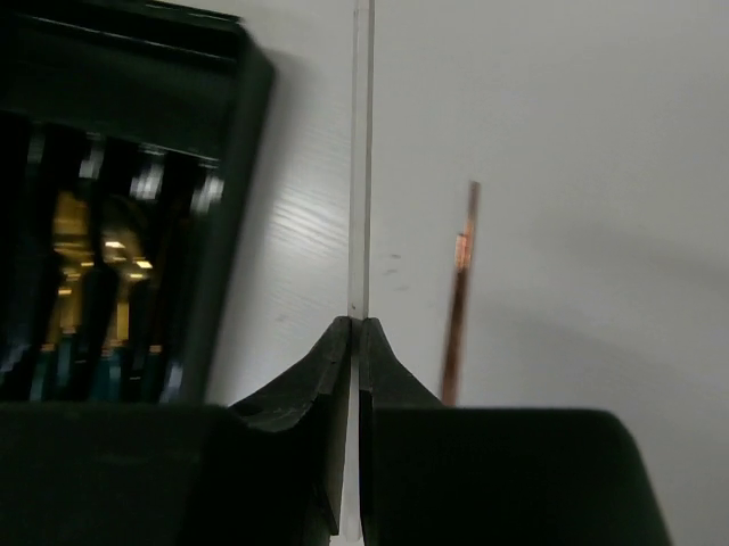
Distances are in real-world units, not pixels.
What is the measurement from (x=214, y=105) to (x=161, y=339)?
16.4 centimetres

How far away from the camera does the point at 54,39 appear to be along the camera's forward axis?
1.008ft

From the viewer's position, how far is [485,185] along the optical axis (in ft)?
0.950

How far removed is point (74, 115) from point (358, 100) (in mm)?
179

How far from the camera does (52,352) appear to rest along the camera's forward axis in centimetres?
31.5

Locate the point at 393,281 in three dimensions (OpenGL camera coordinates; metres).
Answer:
(0.013, -0.008, -0.300)

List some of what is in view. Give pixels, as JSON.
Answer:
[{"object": "thin silver chopstick", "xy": [361, 159]}]

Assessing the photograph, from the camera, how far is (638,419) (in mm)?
289

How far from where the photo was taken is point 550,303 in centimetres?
29.0

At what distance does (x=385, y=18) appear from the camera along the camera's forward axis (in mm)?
289

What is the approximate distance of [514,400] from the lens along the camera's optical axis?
29.7cm

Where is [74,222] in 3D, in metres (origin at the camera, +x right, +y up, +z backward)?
(-0.203, 0.032, -0.300)

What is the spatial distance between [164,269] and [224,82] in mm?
132

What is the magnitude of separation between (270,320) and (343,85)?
0.166 meters

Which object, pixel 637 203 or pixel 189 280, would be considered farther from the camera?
pixel 189 280

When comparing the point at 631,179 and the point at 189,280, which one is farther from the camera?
the point at 189,280

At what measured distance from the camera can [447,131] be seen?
11.40 inches
